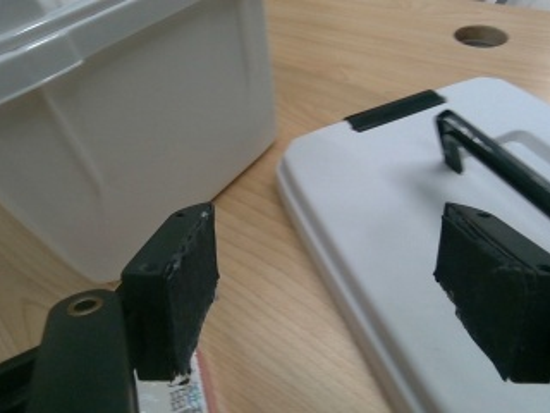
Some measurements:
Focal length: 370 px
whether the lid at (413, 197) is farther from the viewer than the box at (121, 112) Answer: Yes
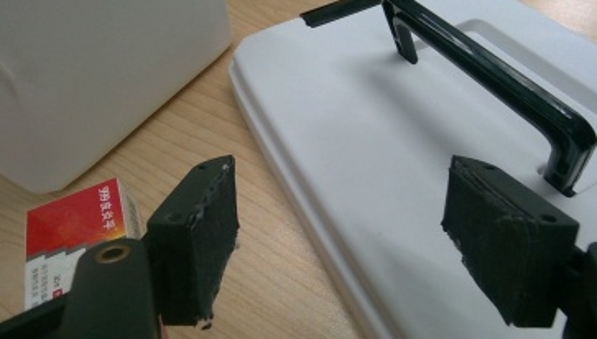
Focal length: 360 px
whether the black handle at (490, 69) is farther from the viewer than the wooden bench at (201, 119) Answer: No
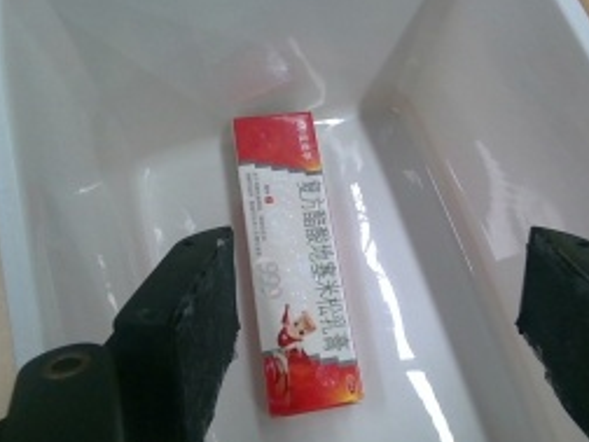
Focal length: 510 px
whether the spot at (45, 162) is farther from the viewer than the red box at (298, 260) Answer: No
